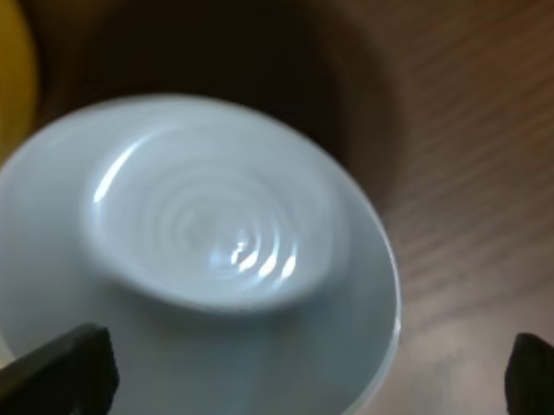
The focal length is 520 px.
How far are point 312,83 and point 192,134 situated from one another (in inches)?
1.69

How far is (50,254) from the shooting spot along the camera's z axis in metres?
0.175

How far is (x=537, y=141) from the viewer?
0.164m

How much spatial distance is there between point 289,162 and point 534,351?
106 millimetres

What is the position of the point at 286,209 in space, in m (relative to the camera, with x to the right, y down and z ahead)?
(0.004, 0.001, 0.182)

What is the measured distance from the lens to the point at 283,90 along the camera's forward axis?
166mm

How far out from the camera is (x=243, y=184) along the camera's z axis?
17.9 centimetres

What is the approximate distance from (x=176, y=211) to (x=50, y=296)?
0.160 ft

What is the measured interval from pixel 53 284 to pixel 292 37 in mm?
113

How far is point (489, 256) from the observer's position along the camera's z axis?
182 mm

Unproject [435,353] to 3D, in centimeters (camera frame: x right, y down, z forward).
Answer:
(6.1, 5.6, 20.0)

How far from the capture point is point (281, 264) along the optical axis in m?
0.190

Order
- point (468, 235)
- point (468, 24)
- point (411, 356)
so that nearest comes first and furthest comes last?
point (468, 24) → point (468, 235) → point (411, 356)

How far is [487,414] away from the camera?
209 mm

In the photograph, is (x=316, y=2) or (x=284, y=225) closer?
(x=316, y=2)

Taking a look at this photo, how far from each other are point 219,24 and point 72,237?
0.090 metres

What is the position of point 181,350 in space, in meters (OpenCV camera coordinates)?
(-0.036, 0.053, 0.199)

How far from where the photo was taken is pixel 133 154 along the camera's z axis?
0.178 m

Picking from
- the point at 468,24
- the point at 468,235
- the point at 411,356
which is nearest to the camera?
the point at 468,24

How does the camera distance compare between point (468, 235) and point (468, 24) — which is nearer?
point (468, 24)

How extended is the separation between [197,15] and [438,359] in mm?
153

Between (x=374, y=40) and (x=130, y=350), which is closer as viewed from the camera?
(x=374, y=40)

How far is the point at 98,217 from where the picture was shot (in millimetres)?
189
